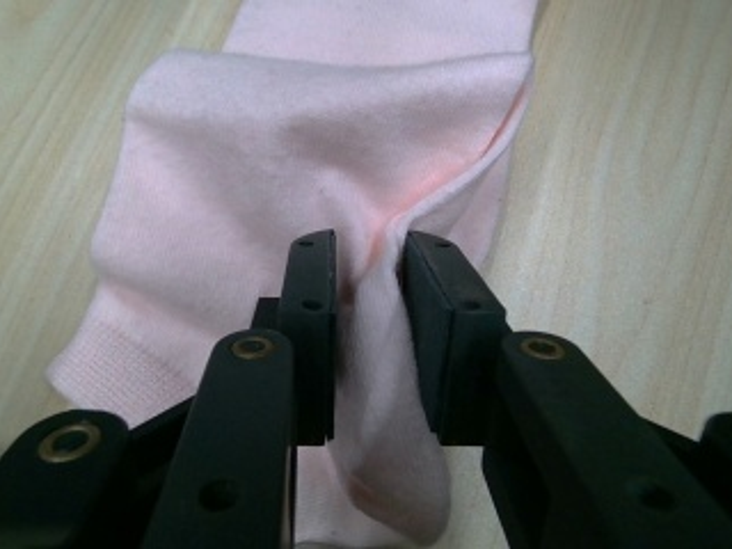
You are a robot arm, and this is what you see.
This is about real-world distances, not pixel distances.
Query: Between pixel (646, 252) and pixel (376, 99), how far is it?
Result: 8 cm
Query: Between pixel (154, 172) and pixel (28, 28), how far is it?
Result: 8 cm
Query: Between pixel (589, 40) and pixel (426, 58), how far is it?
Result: 5 cm
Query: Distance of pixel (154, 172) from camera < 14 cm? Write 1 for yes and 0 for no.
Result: 1
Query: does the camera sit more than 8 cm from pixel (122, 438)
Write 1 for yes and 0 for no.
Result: 0
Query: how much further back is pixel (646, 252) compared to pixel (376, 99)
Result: 3 cm
